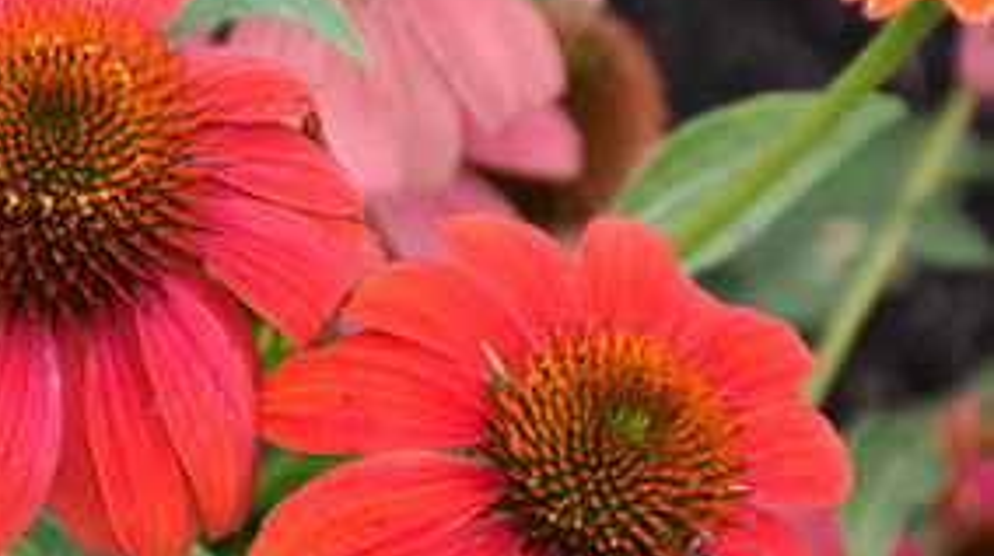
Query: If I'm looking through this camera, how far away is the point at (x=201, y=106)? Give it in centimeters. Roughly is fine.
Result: 32 cm
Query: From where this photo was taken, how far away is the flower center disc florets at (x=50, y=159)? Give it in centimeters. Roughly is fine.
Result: 32 cm
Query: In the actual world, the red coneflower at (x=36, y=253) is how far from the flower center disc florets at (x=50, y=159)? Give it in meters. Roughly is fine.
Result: 0.01 m
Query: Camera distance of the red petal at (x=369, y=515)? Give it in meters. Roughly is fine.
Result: 0.31 m
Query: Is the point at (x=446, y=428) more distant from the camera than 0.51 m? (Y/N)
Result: N
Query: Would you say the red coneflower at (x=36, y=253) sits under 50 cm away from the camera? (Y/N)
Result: Y
